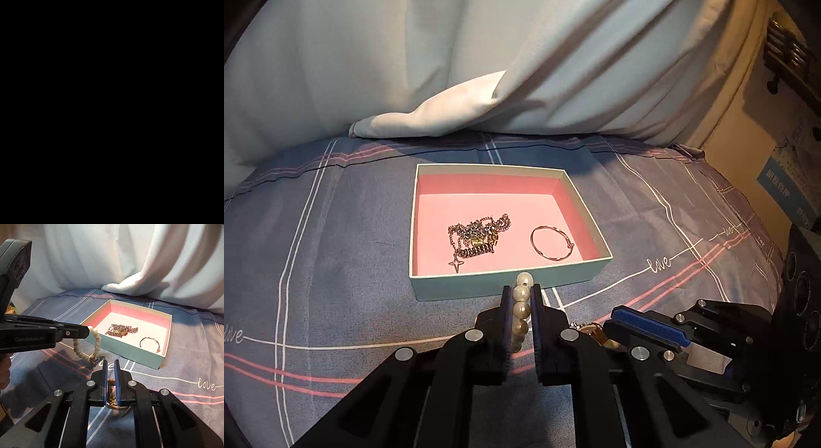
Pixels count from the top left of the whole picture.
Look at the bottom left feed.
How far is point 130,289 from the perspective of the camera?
33.1 centimetres

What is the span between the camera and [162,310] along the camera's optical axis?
346mm

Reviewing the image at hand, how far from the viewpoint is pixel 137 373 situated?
19.5 cm

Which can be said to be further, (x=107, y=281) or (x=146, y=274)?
(x=107, y=281)

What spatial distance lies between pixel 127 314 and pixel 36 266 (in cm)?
59.2

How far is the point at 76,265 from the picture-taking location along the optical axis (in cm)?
41.1

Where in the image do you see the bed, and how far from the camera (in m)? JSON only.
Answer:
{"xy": [196, 358], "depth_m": 0.190}

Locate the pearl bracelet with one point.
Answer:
(86, 346)

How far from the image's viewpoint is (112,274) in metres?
0.429

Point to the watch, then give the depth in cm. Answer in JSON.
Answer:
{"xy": [113, 403], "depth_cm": 14.0}

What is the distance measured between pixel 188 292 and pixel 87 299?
16.36 inches

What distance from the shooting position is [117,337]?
0.271 m

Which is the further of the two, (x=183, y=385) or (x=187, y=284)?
(x=187, y=284)

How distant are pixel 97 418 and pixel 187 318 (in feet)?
1.269

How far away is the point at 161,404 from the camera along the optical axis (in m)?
0.056

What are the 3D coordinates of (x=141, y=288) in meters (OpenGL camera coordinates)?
(0.105, 0.172, -0.347)

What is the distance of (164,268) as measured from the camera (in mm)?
236

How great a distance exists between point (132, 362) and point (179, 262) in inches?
11.84

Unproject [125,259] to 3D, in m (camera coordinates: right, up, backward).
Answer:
(0.059, 0.324, -0.363)

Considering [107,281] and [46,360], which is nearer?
[46,360]
